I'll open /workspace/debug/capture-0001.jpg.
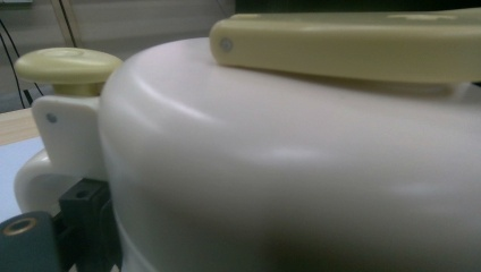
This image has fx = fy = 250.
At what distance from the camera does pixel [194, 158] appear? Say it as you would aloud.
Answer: Five centimetres.
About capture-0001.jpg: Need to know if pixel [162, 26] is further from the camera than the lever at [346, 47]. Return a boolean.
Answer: True
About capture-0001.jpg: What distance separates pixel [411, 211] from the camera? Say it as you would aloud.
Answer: Four centimetres.
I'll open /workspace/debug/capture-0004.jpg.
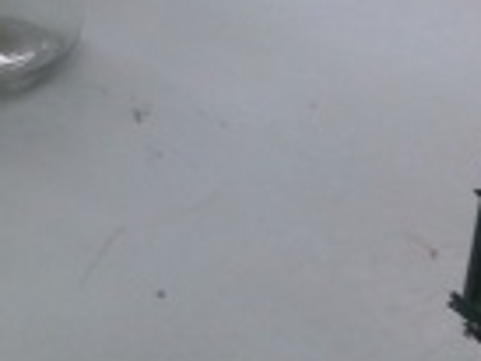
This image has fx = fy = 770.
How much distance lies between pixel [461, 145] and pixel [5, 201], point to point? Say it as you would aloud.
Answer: Fifteen centimetres.
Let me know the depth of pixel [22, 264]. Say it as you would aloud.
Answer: Twenty centimetres.
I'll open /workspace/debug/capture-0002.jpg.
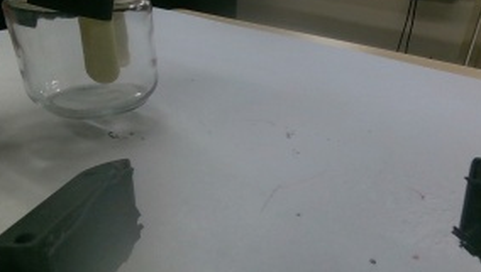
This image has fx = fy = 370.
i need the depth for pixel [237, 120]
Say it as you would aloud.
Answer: Thirty centimetres.
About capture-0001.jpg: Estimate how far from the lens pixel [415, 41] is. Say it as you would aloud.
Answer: Five centimetres.
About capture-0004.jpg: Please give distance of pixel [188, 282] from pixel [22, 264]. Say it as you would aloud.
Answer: Four centimetres.
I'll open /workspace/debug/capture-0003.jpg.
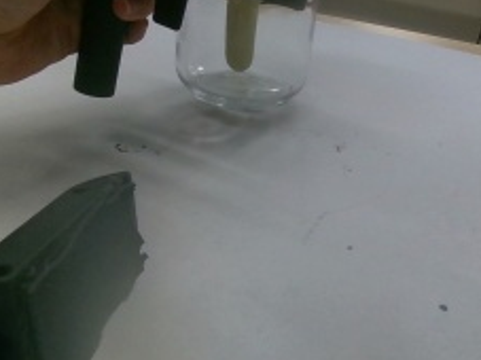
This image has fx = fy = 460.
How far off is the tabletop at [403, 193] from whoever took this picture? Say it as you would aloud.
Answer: Twenty-three centimetres.
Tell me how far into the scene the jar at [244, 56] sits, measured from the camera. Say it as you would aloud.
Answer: Twenty-six centimetres.
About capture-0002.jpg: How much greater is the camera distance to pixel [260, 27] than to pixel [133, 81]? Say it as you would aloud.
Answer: Thirty-eight centimetres.
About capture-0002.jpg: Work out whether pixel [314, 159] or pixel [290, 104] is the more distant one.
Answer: Pixel [290, 104].
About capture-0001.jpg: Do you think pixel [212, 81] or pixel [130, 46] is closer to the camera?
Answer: Pixel [212, 81].
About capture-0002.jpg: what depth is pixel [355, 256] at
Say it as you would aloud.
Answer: Seventeen centimetres.
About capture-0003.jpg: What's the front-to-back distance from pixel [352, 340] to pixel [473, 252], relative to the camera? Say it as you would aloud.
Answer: Three centimetres.
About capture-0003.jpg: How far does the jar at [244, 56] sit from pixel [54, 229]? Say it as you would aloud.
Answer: Twenty centimetres.
